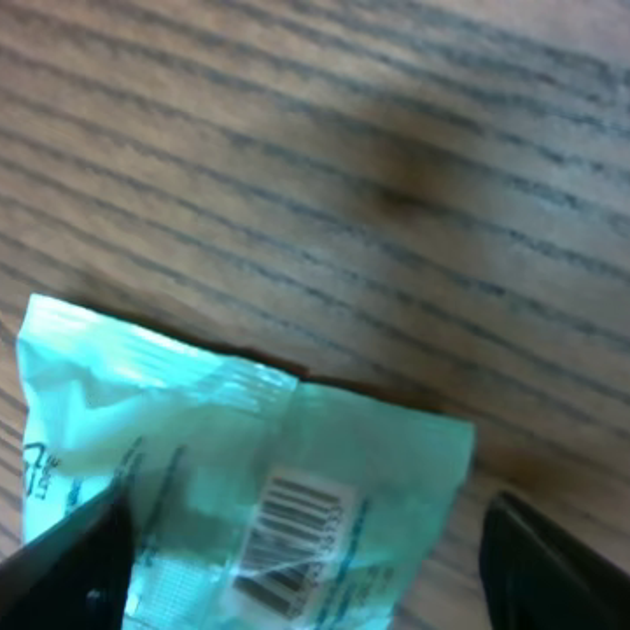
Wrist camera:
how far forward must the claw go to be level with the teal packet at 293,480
0.006 m
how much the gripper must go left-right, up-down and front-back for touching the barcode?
0.002 m left, then 0.004 m down, then 0.001 m back
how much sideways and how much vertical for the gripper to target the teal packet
0.002 m left, then 0.004 m up
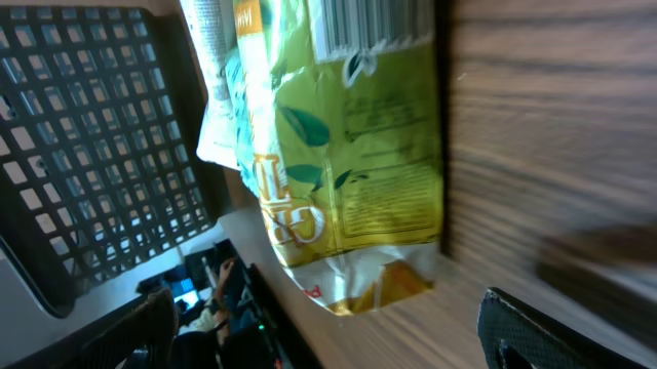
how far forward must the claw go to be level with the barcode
0.022 m
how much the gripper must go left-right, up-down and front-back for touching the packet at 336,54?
0.003 m right, then 0.066 m up, then 0.020 m forward
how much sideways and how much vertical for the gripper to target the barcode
0.014 m right, then 0.072 m up
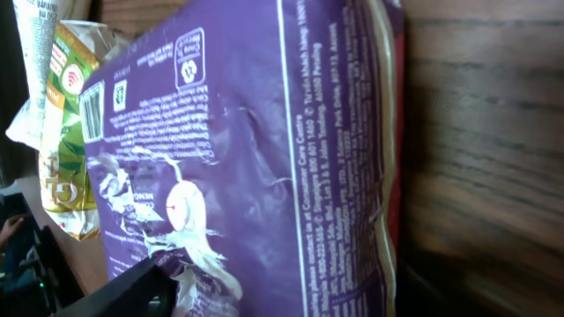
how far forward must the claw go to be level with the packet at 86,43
0.080 m
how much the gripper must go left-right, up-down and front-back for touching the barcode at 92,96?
0.077 m left, then 0.045 m up, then 0.045 m forward
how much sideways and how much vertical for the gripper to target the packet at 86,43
0.097 m left, then 0.064 m up
